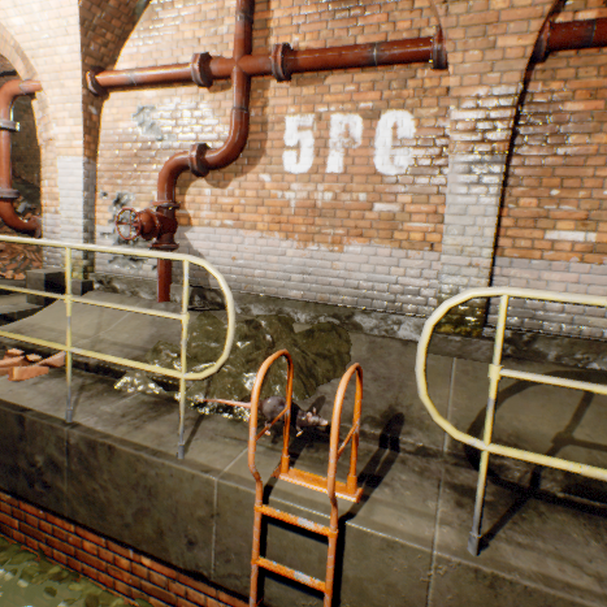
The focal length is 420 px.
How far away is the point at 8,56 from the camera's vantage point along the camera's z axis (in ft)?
19.1

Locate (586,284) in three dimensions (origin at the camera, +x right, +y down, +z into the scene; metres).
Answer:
(2.48, -0.18, 3.71)

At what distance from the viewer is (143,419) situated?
10.5 feet

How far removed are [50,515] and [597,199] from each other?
516 centimetres

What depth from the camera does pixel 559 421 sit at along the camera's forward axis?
3.27 m

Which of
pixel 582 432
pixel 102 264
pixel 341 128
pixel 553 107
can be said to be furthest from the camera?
pixel 102 264

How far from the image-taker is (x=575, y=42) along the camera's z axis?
3.31 metres

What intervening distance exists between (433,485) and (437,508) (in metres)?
0.22

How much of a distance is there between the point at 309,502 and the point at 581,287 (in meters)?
3.01

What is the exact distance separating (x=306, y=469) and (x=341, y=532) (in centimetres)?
48

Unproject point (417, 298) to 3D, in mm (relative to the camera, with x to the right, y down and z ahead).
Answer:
(1151, -66, 4243)

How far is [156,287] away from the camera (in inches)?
208

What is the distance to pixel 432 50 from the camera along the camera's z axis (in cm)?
364

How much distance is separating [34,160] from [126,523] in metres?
13.7

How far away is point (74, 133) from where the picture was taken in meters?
5.23

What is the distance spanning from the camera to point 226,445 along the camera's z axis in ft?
9.66

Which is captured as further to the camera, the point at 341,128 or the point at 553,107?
the point at 341,128

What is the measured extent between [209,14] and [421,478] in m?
5.14

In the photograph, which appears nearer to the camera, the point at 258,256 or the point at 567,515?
the point at 567,515

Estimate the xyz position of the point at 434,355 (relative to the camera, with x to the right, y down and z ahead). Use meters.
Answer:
(1.22, 0.47, 3.98)

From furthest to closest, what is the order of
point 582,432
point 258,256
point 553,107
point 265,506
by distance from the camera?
1. point 258,256
2. point 553,107
3. point 582,432
4. point 265,506

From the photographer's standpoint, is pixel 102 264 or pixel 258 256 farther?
pixel 102 264

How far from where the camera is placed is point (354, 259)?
4.41m
